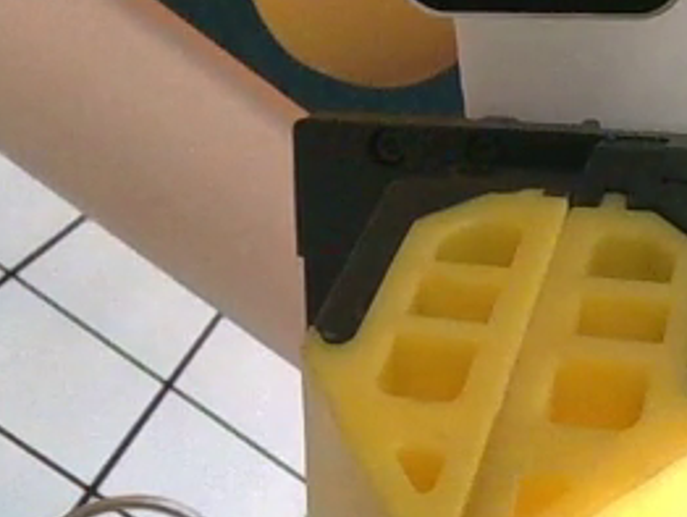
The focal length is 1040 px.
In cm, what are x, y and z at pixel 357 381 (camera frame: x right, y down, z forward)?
(0.2, 1.4, 11.5)

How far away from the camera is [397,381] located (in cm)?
11.8

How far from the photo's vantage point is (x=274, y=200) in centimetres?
71.4

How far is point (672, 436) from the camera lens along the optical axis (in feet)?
0.331

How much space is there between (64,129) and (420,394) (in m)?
0.644

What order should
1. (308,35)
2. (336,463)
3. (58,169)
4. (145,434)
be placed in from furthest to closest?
1. (58,169)
2. (308,35)
3. (145,434)
4. (336,463)

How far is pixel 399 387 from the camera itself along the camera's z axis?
118 millimetres

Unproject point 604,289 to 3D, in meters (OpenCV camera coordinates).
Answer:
(0.031, 0.004, 0.121)

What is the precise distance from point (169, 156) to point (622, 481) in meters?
0.641

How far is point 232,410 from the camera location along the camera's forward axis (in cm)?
58.2

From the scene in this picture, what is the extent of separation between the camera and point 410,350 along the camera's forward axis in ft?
0.390

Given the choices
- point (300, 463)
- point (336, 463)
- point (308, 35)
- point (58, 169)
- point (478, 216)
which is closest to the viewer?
point (336, 463)

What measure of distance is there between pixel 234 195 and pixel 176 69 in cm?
9.1

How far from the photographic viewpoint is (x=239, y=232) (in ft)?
2.381

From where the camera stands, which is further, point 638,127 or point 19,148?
point 19,148

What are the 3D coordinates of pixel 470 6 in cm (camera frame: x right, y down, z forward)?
(1.9, -3.7, 15.2)

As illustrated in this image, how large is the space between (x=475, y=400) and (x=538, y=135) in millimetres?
60

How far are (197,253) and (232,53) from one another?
0.143 metres

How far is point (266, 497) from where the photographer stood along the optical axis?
0.543 m

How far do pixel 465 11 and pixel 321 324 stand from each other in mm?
57

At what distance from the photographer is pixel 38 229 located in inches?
23.88

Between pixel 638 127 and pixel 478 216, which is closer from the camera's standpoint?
pixel 478 216

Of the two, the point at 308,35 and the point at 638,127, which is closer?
the point at 638,127
